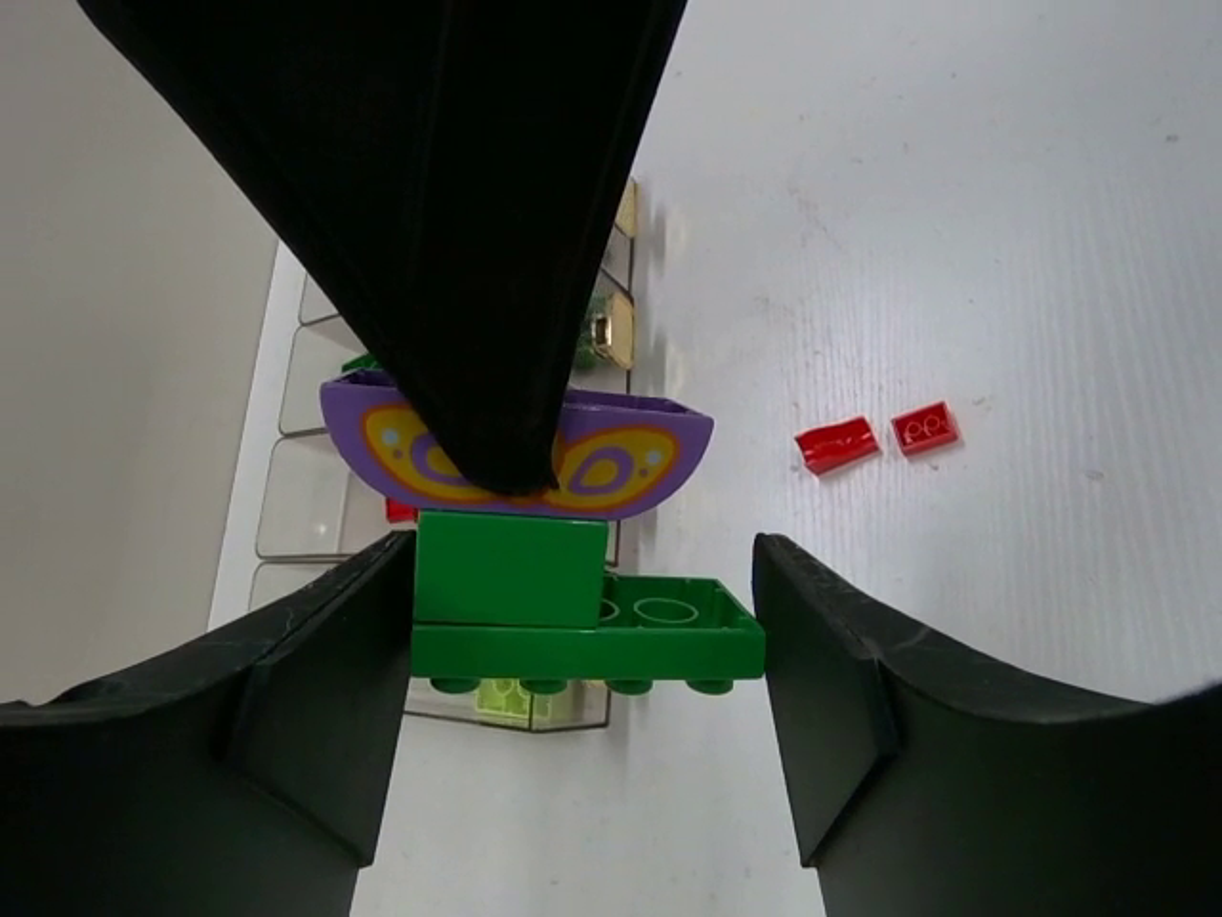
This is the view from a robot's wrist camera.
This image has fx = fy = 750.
I'd like the real length of the green brick near column 506, row 572, please. No need to be exact.

I make the green brick near column 506, row 572 about 3 centimeters.

what depth is the green brick near column 506, row 572 at
No need to be exact.

About 13 centimeters.

